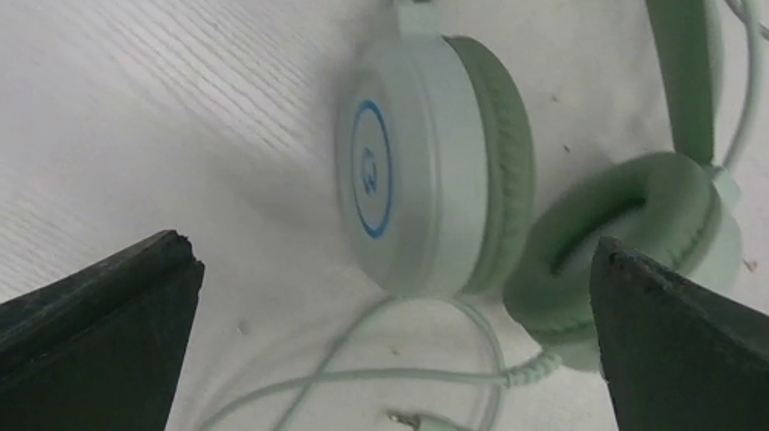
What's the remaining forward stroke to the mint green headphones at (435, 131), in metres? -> 0.062m
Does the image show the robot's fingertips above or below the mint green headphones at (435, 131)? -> below
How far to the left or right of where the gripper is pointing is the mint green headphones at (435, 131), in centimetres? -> right 1.2cm
